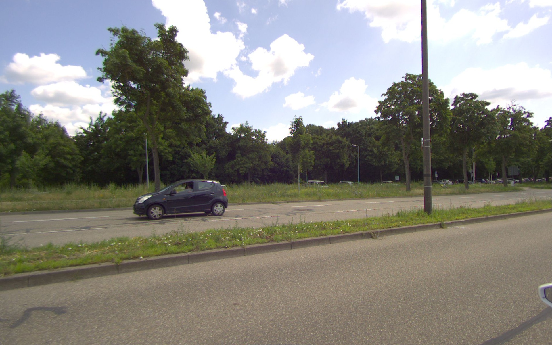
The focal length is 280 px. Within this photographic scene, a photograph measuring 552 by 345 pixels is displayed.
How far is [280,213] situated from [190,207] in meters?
3.53

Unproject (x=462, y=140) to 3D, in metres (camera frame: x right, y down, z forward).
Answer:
(23.29, -4.14, 35.74)

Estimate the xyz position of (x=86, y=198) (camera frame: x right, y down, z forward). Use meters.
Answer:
(-10.72, 1.29, 15.86)

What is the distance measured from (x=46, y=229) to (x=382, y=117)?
29.5 metres

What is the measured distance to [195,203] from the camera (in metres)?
11.1

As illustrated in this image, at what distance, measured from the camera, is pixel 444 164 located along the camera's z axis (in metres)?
66.9

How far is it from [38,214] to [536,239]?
58.8 feet

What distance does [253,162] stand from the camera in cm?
3981

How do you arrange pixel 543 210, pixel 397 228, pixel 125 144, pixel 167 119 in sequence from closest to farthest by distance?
pixel 397 228 → pixel 543 210 → pixel 167 119 → pixel 125 144

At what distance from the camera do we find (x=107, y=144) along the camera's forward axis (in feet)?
110

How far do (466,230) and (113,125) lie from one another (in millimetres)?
34431

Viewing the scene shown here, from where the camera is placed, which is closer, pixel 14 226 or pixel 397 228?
pixel 397 228

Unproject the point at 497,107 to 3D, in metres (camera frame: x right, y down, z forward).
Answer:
(31.85, -9.40, 41.16)

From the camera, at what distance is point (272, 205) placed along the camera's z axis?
1600 cm

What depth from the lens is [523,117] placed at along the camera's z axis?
39.5m

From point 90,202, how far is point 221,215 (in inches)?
323

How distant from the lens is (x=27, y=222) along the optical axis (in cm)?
973

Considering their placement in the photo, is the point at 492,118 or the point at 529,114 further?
the point at 529,114

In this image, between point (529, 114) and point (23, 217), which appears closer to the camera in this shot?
point (23, 217)

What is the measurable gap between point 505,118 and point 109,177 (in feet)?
188

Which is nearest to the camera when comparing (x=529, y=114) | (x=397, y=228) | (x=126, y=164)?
(x=397, y=228)

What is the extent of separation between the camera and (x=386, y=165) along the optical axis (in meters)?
55.3

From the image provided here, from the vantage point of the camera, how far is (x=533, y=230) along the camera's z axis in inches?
307
